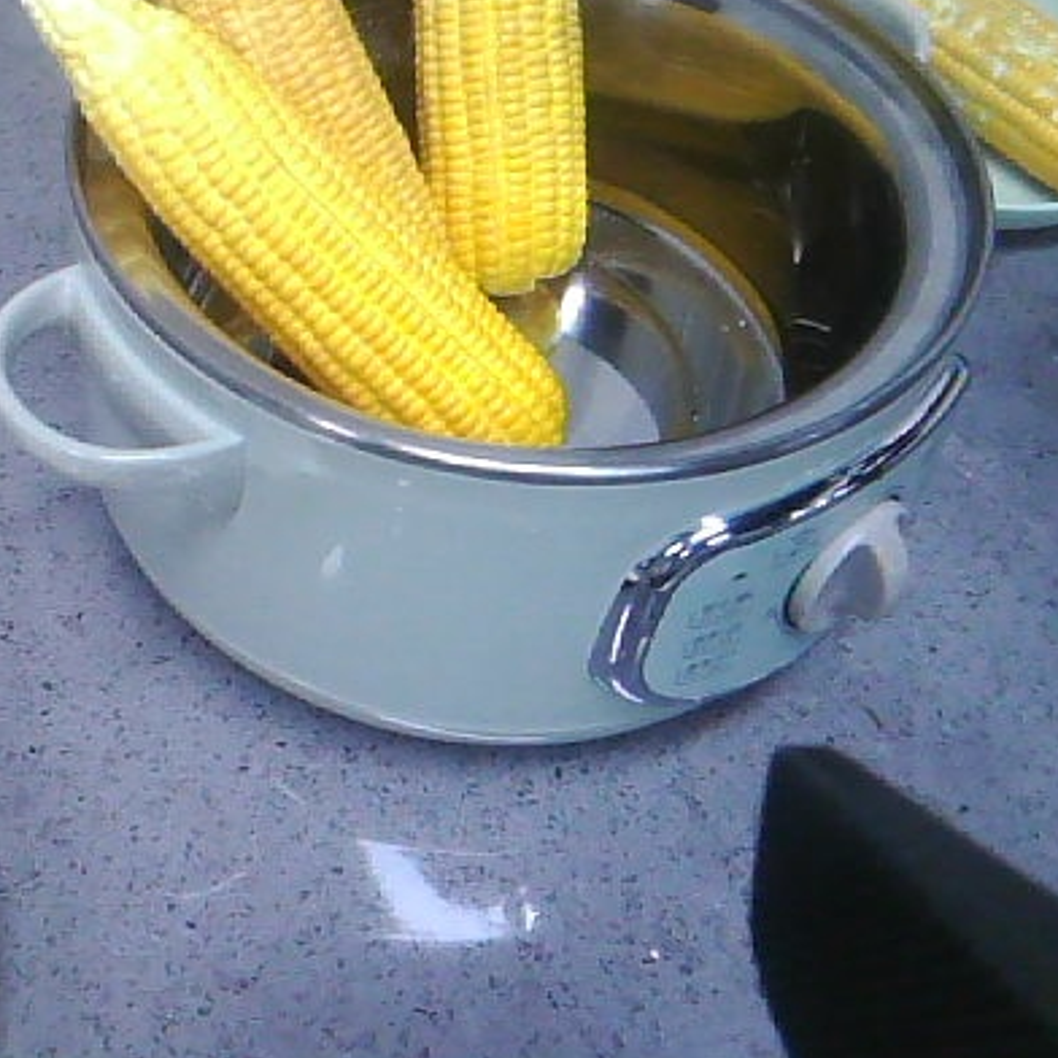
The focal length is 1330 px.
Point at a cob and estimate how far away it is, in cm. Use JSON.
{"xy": [376, 317], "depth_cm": 34.2}
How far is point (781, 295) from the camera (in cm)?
43.4
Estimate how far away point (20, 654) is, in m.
0.410
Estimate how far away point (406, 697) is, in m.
0.348
